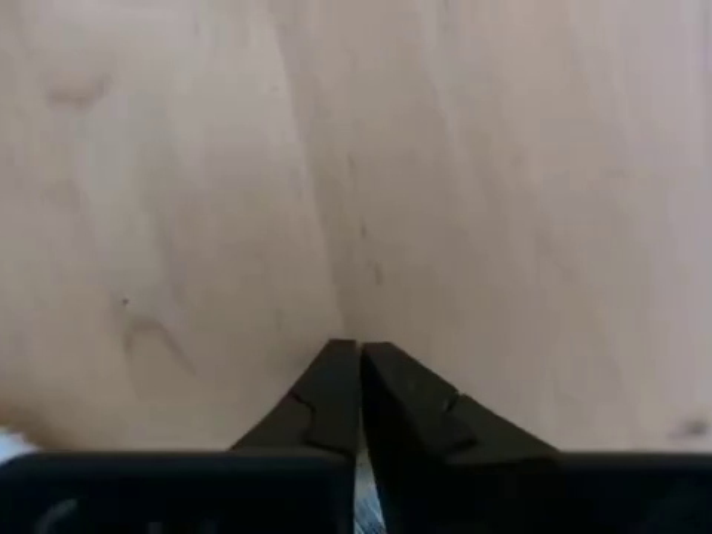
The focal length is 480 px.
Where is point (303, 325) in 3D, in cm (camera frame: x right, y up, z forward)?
(-0.9, -0.9, 7.7)

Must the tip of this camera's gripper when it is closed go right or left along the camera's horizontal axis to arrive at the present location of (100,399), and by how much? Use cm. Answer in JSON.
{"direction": "left", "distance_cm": 4.0}

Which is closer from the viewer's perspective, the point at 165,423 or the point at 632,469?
the point at 632,469

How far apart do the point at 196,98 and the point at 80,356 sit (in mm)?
43

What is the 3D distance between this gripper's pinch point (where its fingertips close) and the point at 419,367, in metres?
0.027

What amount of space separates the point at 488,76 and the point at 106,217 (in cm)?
6.3

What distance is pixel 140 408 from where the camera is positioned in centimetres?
7.3

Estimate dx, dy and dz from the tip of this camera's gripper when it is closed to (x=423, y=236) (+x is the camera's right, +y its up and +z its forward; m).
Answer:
(0.011, 0.024, -0.031)

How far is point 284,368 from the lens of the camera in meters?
0.078

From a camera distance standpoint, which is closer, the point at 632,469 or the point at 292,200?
the point at 632,469

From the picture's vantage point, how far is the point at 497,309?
8.5 centimetres

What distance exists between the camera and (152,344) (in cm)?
7.1

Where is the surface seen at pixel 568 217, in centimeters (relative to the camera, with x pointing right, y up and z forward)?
(3.6, 0.8, 8.4)

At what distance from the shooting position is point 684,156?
0.288 ft

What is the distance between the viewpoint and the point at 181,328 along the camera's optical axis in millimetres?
72

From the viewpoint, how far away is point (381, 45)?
2.89 inches

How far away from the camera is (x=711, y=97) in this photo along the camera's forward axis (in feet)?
0.289

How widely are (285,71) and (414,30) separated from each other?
0.021 meters

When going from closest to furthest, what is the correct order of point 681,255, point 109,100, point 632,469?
point 632,469 < point 109,100 < point 681,255

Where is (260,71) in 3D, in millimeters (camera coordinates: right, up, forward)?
(-15, 29, 71)

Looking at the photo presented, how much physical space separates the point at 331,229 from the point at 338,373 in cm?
2.4

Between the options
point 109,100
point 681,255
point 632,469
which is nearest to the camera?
point 632,469

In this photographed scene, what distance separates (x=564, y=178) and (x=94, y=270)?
7.7cm

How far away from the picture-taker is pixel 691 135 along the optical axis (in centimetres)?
8.8

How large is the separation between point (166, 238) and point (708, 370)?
10.4 centimetres

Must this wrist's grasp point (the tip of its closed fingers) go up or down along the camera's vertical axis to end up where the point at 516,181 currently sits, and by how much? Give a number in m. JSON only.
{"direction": "up", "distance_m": 0.033}
